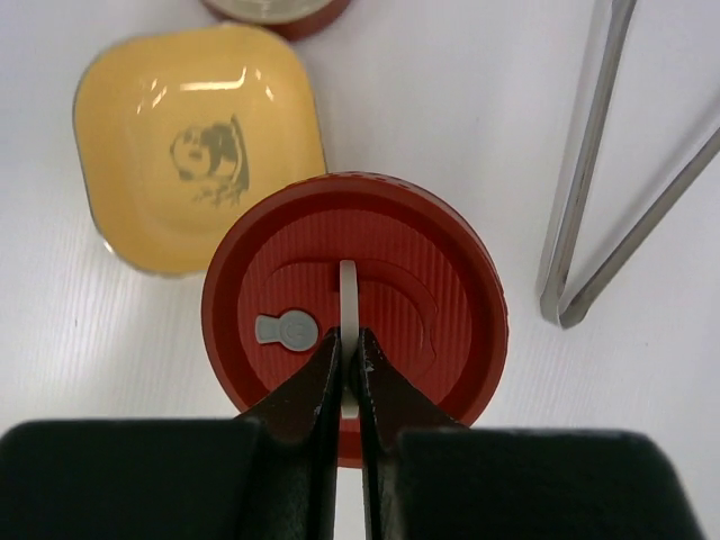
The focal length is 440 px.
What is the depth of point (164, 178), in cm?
29.2
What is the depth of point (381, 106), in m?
0.300
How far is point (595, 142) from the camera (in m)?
0.308
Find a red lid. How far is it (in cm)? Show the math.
Position in the image: (449, 281)
Edge pixels: (205, 284), (506, 305)
Span in the image = √((506 − 205)² + (305 − 284)²) = 302 px
Real span ≈ 10.9 cm
Depth = focal length × real span ÷ span in the image = 440 × 10.9 ÷ 302 = 15.9 cm
